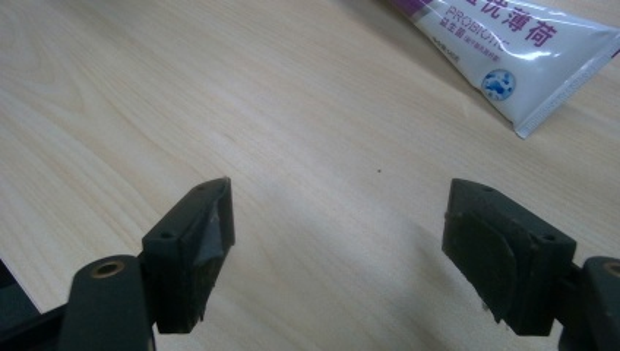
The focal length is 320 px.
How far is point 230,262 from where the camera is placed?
0.398ft

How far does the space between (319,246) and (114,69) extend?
0.144 m

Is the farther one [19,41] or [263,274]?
[19,41]

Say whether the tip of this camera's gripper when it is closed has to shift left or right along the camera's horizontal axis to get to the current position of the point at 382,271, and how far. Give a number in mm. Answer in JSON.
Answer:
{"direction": "right", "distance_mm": 18}

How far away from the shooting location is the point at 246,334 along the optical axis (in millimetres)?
111

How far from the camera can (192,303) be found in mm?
65

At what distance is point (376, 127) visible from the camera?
0.142m

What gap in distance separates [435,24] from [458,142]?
0.175ft

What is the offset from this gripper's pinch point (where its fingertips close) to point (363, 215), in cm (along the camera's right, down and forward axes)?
(1.2, 0.9, 1.3)

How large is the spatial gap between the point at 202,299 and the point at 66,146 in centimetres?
12.8

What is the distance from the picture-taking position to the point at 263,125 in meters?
0.147

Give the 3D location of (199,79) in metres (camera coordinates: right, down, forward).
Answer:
(-0.056, -0.049, 0.161)

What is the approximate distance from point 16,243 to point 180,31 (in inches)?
5.05

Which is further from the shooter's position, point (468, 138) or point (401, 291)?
point (468, 138)

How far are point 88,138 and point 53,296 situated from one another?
7.1 cm

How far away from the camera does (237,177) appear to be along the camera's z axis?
13.6 centimetres

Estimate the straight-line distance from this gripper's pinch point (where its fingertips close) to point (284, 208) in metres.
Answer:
0.026

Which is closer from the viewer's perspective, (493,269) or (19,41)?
(493,269)

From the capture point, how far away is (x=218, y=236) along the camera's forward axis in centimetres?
8.0

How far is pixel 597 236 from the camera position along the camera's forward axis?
116 mm

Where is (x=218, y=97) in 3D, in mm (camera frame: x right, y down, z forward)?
(-44, -38, 156)

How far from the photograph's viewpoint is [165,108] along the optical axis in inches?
6.09

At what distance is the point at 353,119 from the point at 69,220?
130 mm

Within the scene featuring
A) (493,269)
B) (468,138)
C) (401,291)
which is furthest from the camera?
(468,138)

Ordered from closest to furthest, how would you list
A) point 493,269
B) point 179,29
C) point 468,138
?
point 493,269, point 468,138, point 179,29

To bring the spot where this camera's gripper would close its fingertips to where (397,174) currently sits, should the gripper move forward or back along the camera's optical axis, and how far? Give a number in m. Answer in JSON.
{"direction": "forward", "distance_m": 0.020}

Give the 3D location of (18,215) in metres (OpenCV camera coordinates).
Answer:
(-0.126, 0.017, 0.136)
